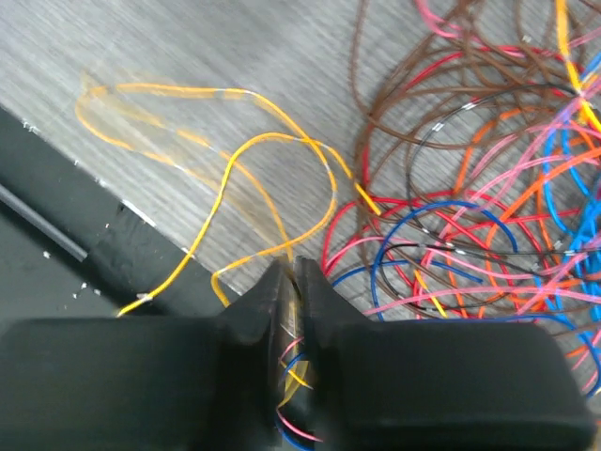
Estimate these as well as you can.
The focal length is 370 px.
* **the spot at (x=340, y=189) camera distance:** 16.9cm
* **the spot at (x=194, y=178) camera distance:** 16.9cm
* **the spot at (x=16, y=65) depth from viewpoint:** 16.3cm
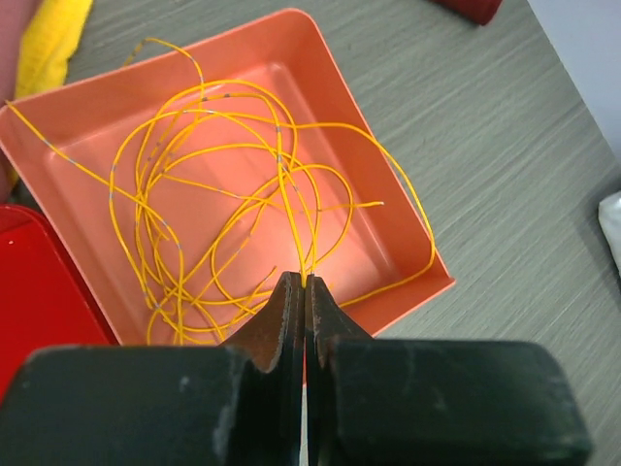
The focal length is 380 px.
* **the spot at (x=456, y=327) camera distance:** 31.3cm
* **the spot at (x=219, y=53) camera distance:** 23.1cm
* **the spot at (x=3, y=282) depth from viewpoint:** 21.8cm
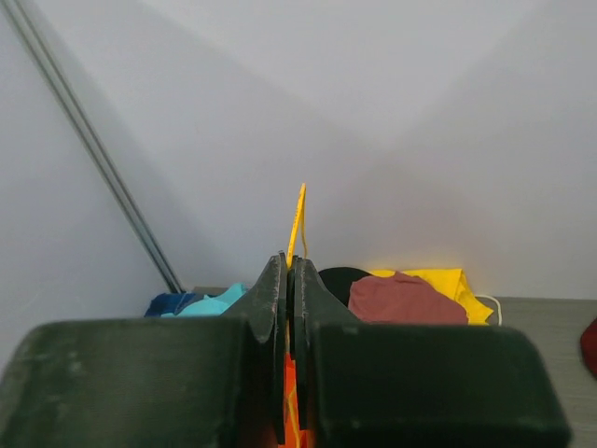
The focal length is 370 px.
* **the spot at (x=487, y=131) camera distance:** 61.1cm
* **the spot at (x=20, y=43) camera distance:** 68.2cm
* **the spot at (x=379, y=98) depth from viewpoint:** 62.3cm
